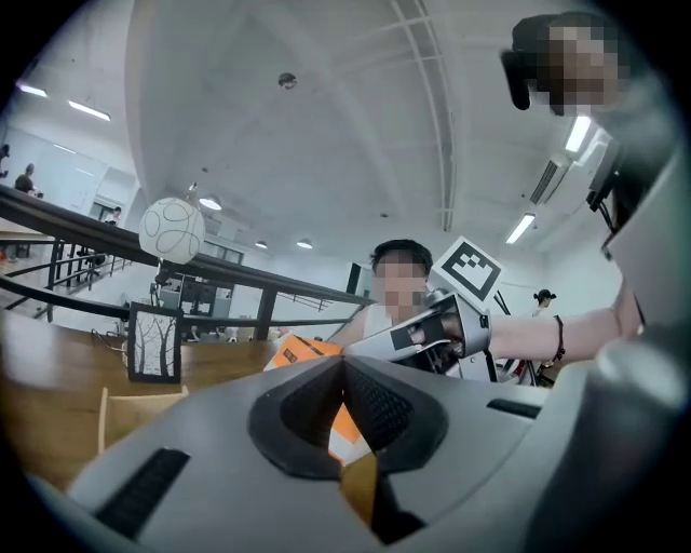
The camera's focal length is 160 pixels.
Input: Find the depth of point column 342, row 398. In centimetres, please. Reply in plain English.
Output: The z-distance from the camera to point column 342, row 398 is 10.0 centimetres.
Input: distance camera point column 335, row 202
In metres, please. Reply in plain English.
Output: Point column 335, row 202 sits 3.847 metres from the camera.
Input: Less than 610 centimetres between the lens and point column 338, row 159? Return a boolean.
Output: True
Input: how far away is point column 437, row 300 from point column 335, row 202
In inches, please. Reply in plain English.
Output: The estimated distance from point column 437, row 300 to point column 335, row 202 is 163.8 inches.
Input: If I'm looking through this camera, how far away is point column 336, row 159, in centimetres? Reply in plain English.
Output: In this image, the depth of point column 336, row 159 is roughly 264.0 centimetres.
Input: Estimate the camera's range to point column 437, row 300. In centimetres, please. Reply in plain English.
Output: From the lens, point column 437, row 300 is about 14.0 centimetres away.
